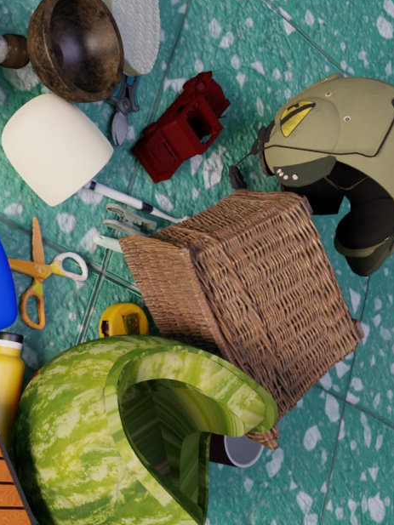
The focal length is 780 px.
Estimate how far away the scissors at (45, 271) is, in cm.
87.4
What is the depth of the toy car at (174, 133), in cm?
100.3
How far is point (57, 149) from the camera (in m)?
0.807
